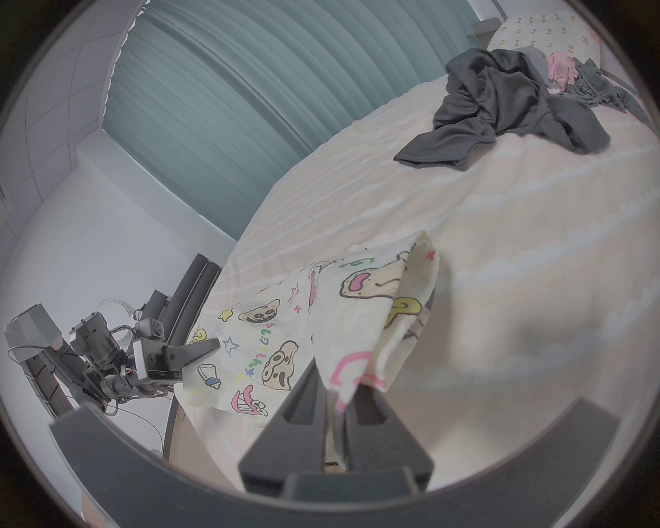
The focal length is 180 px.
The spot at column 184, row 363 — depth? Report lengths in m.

Depth: 0.147 m.

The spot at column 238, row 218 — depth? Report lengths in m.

Depth: 2.016 m.

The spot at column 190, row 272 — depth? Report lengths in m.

Depth: 1.755 m.

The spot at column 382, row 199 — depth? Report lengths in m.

Depth: 0.267 m.

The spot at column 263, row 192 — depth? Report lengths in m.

Depth: 1.714 m.

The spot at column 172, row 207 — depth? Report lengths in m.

Depth: 1.664 m.

